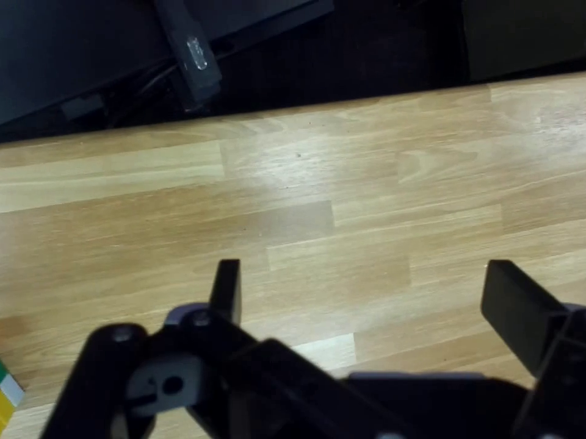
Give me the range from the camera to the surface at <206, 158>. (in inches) 11.8
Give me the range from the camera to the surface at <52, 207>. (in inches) 11.1
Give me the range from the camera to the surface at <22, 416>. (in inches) 11.8
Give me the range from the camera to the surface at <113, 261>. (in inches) 11.7
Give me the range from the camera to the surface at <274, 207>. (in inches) 12.6
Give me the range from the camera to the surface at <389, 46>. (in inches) 46.8
